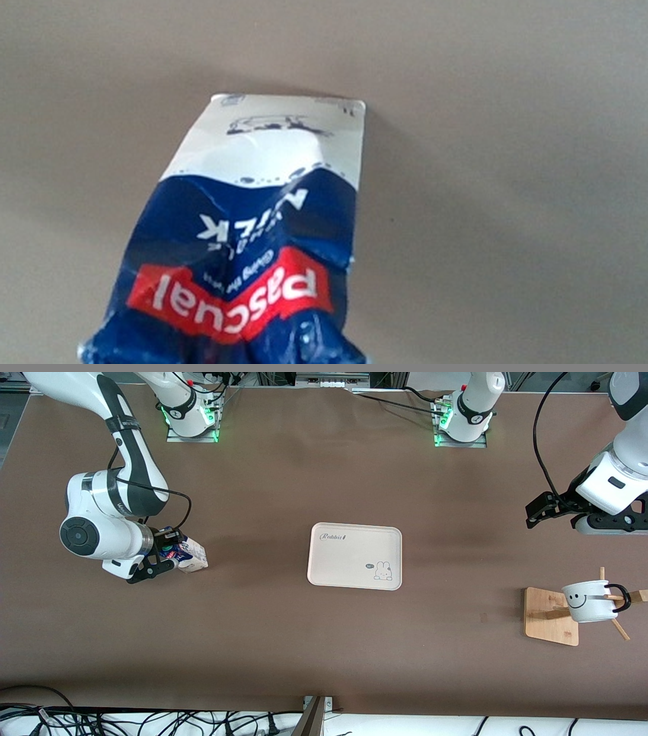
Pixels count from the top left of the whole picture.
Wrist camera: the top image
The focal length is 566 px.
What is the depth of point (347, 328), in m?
0.328
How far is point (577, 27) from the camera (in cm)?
24.7
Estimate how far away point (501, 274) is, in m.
0.302
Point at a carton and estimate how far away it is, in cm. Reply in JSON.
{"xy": [251, 270], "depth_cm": 13.6}
